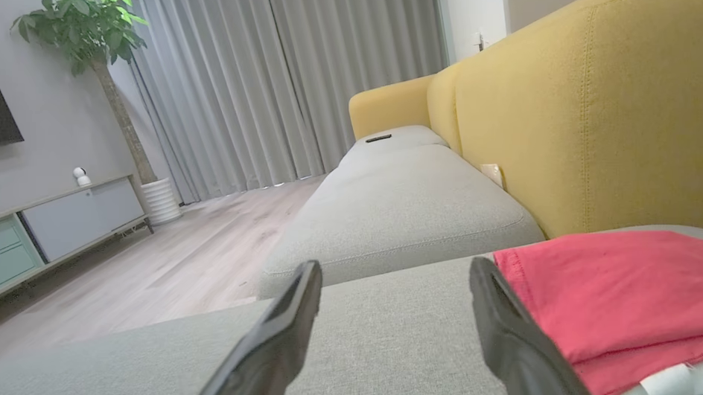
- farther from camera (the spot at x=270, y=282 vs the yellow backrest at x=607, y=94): spot at x=270, y=282
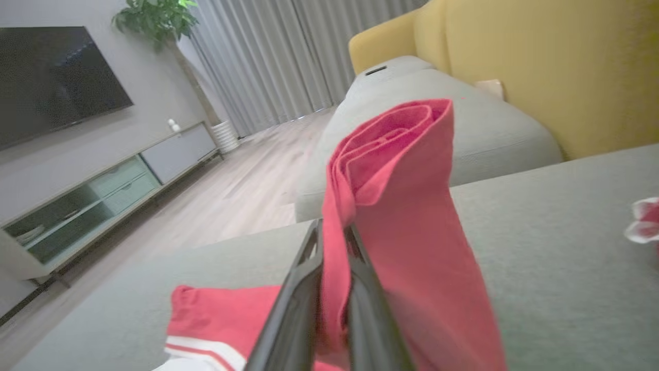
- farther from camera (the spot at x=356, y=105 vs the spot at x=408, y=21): spot at x=408, y=21
